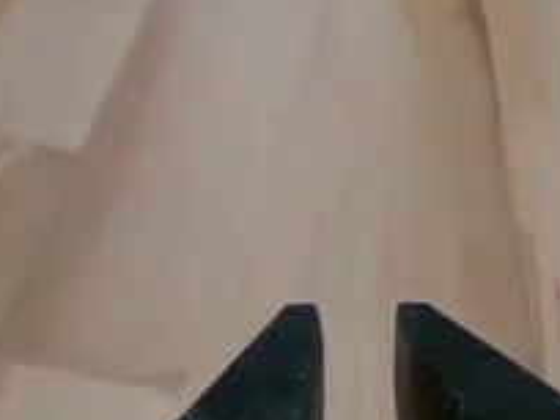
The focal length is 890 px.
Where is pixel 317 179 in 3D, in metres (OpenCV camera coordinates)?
(0.012, -0.010, 0.282)

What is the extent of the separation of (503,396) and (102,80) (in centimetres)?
23.7

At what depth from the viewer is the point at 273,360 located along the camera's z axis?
88 mm

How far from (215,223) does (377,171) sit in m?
0.064

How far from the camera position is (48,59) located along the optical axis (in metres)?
0.297

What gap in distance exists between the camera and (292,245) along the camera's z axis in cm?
25.6

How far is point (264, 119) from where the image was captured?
299 mm

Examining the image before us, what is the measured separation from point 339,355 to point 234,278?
0.035m

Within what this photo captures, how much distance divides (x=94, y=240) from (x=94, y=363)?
4.1cm

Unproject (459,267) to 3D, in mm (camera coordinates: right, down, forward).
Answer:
(54, 17, 265)

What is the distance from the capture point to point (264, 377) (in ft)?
0.275

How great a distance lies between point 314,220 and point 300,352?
0.177m

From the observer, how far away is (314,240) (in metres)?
0.261

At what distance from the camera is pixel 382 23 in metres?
0.366

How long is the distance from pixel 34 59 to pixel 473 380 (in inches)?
9.60

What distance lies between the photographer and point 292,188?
276 millimetres

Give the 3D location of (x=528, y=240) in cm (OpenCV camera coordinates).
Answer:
(7.9, 0.9, 28.2)

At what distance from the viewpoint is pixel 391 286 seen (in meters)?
0.253
